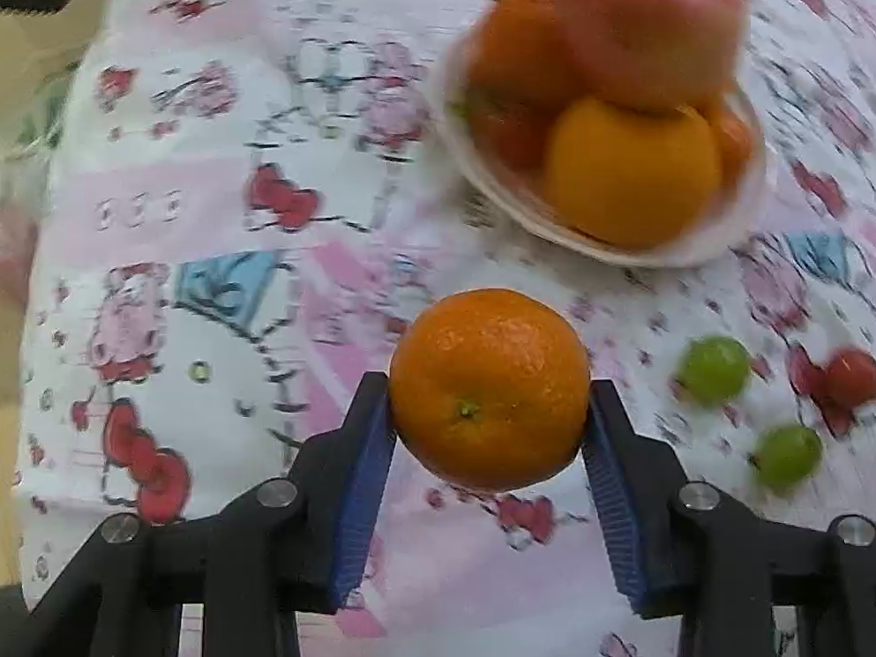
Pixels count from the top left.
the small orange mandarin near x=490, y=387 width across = 4 cm.
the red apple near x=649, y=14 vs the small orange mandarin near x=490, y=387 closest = The small orange mandarin.
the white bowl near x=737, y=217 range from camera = 27 cm.
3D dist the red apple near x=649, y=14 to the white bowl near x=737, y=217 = 14 cm.
